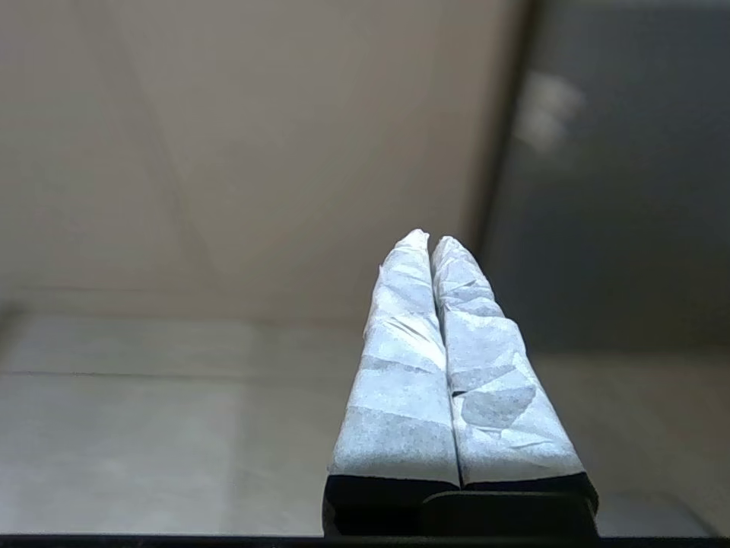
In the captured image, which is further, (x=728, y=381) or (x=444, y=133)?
(x=728, y=381)

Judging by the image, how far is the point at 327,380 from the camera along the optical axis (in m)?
1.11

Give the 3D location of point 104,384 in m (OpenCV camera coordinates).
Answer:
(-0.572, 0.244, 1.112)

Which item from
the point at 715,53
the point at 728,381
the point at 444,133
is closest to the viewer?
the point at 715,53

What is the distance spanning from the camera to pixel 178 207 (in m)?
0.90

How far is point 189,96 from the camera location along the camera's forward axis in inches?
28.31

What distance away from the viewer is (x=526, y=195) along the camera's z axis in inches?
28.57

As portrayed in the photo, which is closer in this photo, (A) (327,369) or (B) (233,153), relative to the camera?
(B) (233,153)

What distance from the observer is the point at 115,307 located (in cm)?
116.9

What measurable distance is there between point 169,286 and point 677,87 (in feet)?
3.23

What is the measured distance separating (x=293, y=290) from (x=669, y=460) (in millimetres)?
861

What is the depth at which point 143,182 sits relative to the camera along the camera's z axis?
2.806 ft

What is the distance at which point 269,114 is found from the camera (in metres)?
0.74

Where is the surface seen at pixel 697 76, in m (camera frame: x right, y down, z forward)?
(0.392, -0.232, 0.566)

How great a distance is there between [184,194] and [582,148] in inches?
25.24

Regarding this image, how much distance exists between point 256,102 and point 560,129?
422 mm

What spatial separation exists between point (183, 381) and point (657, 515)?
1.01 metres

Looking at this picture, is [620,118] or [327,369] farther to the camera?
[327,369]

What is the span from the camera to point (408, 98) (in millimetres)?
708

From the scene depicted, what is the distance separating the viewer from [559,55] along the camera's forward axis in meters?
0.56

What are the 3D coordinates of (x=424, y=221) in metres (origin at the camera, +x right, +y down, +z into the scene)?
(0.109, -0.094, 0.895)

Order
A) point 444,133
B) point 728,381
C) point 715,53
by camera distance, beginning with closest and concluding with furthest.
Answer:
point 715,53, point 444,133, point 728,381

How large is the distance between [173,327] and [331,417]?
0.45m
